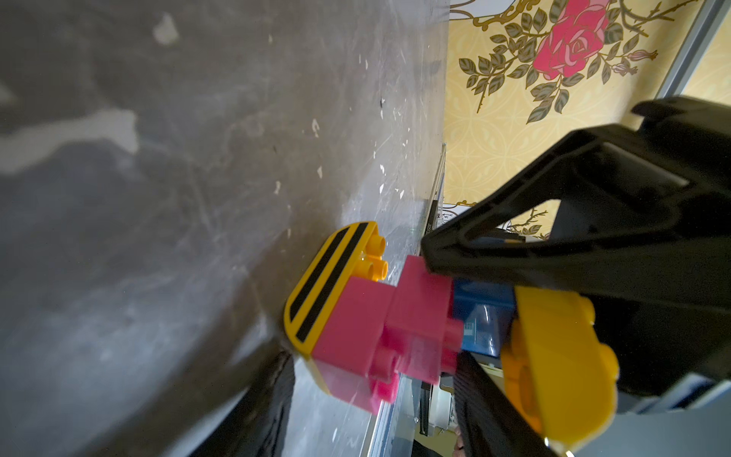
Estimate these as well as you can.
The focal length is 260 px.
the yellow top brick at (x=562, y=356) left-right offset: right: 0.058 m
